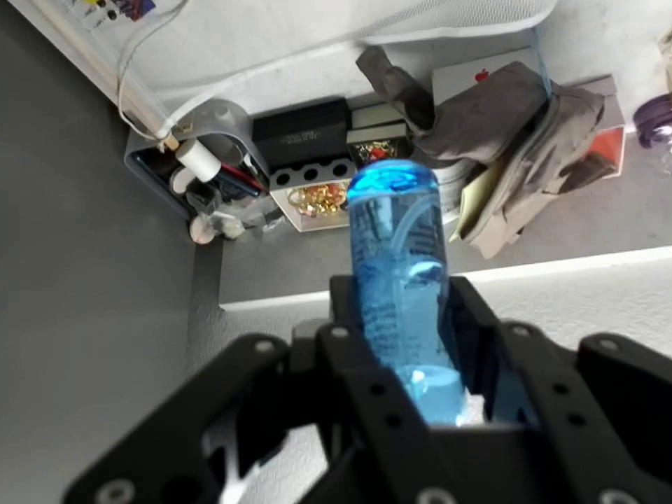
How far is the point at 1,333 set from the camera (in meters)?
0.403

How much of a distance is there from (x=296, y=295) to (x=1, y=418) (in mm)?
360

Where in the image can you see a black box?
(302,129)

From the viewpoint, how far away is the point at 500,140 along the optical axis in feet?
1.419

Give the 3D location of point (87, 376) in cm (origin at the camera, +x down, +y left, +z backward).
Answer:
(12.3, 24.5, -49.3)

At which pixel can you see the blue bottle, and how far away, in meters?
(401,258), 0.155 meters

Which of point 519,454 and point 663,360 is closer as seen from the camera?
point 519,454

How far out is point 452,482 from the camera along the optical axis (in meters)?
0.074

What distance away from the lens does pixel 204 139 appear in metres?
0.553

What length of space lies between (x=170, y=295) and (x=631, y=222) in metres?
0.552

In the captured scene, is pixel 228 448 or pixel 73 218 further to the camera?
pixel 73 218

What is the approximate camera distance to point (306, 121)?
55.7 cm

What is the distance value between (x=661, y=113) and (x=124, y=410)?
653 millimetres

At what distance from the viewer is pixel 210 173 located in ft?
1.876

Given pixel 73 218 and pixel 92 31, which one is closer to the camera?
pixel 92 31

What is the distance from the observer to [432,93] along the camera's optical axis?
1.783 feet

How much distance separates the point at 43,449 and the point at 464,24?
1.684 feet

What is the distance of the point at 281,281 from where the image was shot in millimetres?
687

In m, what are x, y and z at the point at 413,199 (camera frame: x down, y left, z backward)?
(-0.016, -0.024, -0.163)
